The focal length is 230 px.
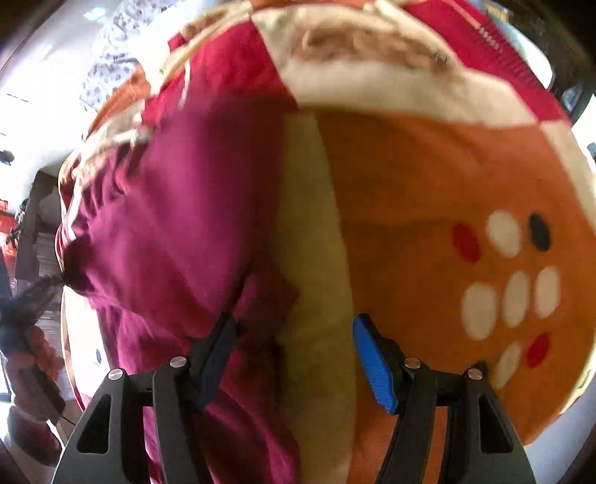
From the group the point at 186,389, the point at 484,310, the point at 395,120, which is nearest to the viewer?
the point at 186,389

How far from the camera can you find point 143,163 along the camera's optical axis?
0.186 metres

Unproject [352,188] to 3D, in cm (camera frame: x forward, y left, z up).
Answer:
(13.8, -3.7, 4.3)

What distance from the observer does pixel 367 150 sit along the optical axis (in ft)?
0.440

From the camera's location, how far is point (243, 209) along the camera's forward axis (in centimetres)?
13.8

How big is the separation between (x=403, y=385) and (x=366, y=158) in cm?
13.0

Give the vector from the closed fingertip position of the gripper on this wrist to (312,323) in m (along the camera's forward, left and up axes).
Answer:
(0.016, -0.011, -0.007)

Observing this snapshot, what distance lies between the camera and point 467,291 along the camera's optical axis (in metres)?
0.113

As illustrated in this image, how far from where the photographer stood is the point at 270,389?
0.454 ft

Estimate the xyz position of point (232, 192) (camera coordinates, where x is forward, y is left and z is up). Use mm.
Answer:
(137, 39, 40)

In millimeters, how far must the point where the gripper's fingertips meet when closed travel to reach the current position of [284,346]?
33

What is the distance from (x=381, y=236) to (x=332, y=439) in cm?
14.9

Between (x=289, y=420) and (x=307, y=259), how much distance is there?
0.398ft

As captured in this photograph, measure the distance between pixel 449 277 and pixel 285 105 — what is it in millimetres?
166

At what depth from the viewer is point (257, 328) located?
137 mm

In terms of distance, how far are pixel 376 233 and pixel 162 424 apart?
0.464ft

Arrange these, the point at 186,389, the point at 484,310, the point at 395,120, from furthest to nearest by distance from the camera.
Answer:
the point at 395,120
the point at 484,310
the point at 186,389

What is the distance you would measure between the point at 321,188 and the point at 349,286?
0.065 meters

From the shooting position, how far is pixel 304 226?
0.146 metres

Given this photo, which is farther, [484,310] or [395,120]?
[395,120]

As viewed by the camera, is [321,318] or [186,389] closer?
[186,389]

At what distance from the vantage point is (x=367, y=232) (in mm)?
137

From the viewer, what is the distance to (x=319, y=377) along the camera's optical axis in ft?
0.455

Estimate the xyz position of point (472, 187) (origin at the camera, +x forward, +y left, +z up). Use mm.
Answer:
(122, -129, 50)

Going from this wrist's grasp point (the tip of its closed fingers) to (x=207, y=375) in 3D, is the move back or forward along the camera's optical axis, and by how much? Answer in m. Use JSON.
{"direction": "back", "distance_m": 0.057}

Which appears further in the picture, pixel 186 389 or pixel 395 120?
pixel 395 120

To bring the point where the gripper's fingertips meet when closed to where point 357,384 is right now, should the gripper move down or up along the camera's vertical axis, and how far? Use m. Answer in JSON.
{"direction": "down", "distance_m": 0.048}
